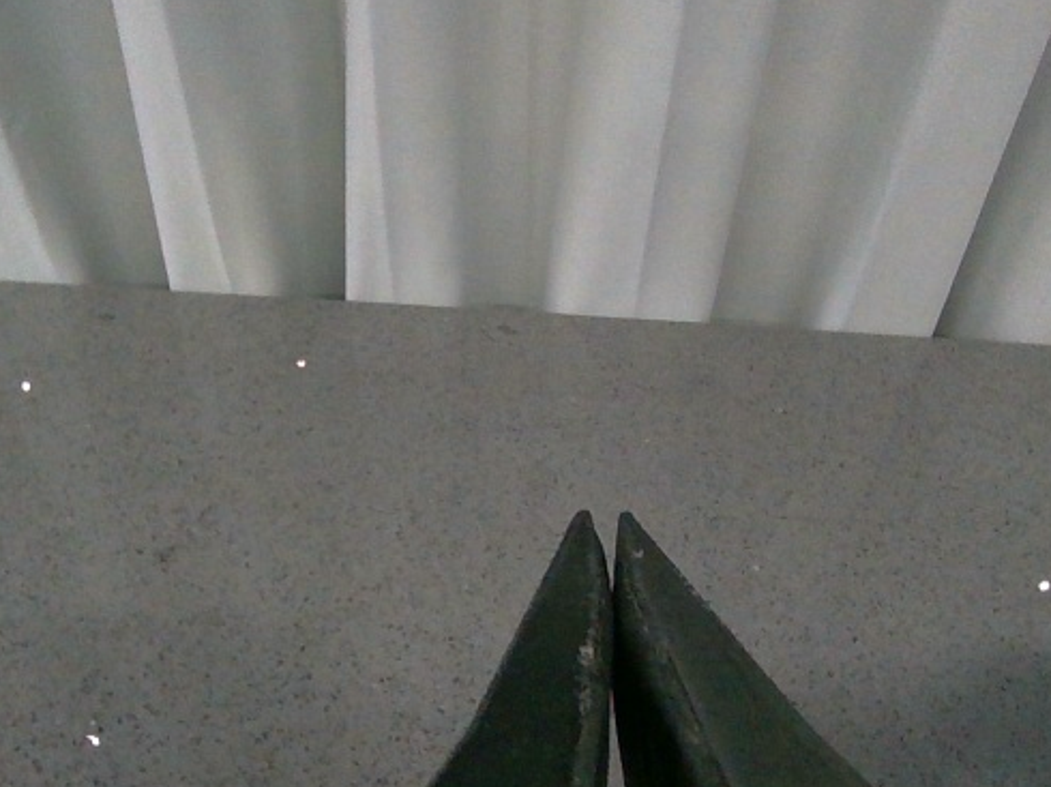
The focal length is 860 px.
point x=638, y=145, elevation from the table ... 0.141 metres
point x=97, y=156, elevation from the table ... 0.103 metres
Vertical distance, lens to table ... 0.318 metres
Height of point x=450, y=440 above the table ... 0.000 metres
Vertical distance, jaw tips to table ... 0.245 metres
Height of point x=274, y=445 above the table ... 0.000 metres
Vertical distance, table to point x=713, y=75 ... 0.186 metres
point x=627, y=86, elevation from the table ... 0.178 metres
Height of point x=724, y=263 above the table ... 0.049 metres
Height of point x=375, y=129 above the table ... 0.145 metres
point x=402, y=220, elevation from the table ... 0.078 metres
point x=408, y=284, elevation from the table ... 0.023 metres
